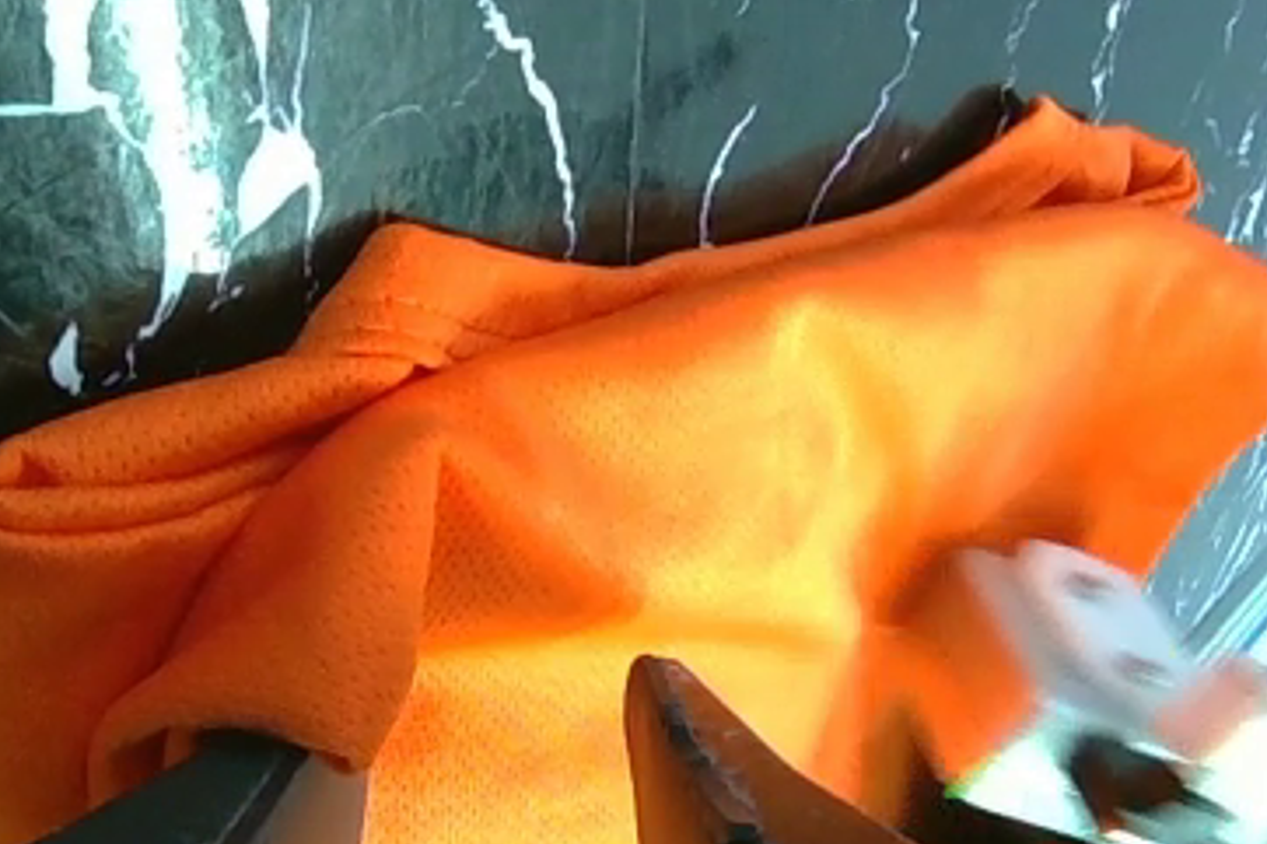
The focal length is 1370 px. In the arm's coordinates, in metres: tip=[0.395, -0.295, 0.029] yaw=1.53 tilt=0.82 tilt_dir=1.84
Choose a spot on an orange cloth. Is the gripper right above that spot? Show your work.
Orange cloth: pixel (393, 544)
Going straight down, the gripper lands at: (484, 680)
Offset right in the picture ≈ -0.014 m
Offset up in the picture ≈ 0.028 m
Picture right, in the arm's axes = (cos(yaw), sin(yaw)) = (cos(1.53), sin(1.53)) = (0.041, 0.999)
Picture up, in the arm's axes = (-sin(yaw), cos(yaw)) = (-0.999, 0.041)
Move = offset right * picture right + offset up * picture up = -0.014 * (0.041, 0.999) + 0.028 * (-0.999, 0.041) = (-0.029, -0.013) m
New position = tip + move = (0.395, -0.295) + (-0.029, -0.013) = (0.366, -0.308) m
Distance to move = sqrt((-0.029)^2 + (-0.013)^2) = 0.032 m
Lined up (within 0.02 m)? 0.032 >= 0.02, so no
